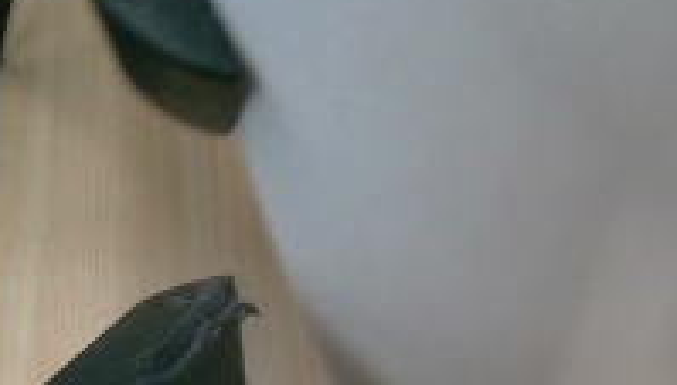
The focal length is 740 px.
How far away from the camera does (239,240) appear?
26.4cm

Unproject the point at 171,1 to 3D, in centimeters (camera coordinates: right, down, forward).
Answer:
(-1.6, -1.9, 8.3)

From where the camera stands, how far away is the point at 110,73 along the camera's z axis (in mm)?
343

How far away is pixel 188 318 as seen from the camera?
8.6cm

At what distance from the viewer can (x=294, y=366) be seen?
8.91 inches

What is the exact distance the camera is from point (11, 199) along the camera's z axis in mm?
312

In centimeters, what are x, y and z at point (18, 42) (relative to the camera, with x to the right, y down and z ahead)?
(-14.2, -6.6, 37.7)

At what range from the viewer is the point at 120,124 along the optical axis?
32.1cm

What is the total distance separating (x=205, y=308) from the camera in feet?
0.291

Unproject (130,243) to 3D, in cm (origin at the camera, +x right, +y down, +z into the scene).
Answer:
(-7.2, 1.9, 27.9)

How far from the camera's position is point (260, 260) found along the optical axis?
25.6cm

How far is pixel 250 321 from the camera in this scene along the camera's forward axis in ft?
0.794
